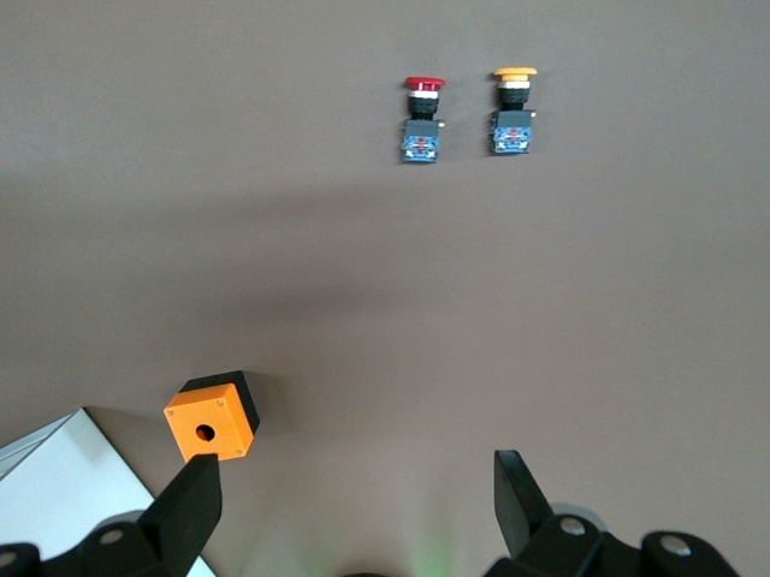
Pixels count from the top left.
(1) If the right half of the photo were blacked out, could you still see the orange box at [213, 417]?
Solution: Yes.
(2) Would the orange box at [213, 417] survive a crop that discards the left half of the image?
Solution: No.
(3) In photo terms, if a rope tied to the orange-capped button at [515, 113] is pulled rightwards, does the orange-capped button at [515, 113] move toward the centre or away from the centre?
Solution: Away from the centre.
